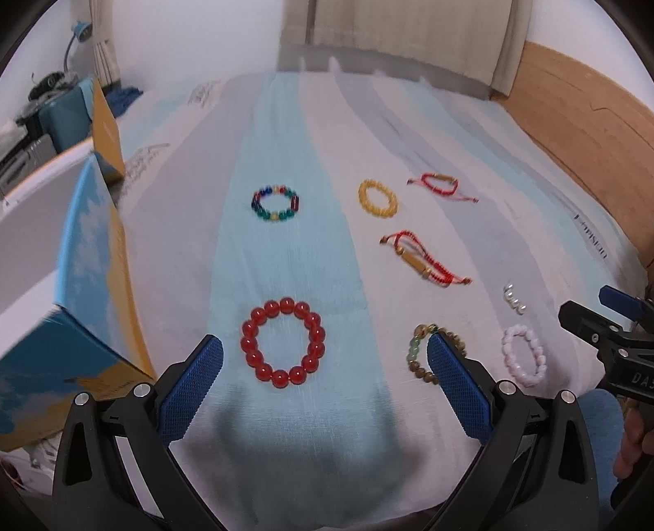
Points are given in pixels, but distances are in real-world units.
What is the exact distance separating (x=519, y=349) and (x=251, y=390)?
268mm

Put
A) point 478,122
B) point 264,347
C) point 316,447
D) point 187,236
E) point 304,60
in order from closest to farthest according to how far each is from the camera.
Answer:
point 316,447 → point 264,347 → point 187,236 → point 478,122 → point 304,60

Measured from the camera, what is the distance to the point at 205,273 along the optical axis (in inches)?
8.93

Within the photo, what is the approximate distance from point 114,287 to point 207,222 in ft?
0.46

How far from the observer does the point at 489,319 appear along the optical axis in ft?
0.74

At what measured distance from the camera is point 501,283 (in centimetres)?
25.7

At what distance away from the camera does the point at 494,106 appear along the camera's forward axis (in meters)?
0.96

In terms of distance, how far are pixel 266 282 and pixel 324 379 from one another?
104 millimetres

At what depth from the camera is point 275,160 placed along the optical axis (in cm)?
38.5

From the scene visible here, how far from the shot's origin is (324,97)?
70.0cm

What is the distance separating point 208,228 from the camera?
26.6 centimetres

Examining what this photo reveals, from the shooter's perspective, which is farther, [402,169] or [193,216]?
[402,169]

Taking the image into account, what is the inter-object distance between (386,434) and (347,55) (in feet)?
4.39

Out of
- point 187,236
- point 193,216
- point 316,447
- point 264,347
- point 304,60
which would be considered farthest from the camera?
point 304,60

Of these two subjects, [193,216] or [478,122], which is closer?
[193,216]

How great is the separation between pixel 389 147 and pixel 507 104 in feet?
3.94

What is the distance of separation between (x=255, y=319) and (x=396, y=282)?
0.14 m

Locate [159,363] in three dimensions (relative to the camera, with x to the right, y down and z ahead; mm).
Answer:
(-139, 82, 165)

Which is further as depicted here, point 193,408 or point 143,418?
point 193,408

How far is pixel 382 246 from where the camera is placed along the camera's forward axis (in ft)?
0.89

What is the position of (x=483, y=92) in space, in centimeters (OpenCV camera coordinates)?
(93.7, -103.8, 101.8)

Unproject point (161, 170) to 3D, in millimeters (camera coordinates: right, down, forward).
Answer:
(-295, -172, 357)

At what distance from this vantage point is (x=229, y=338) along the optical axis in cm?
19.1
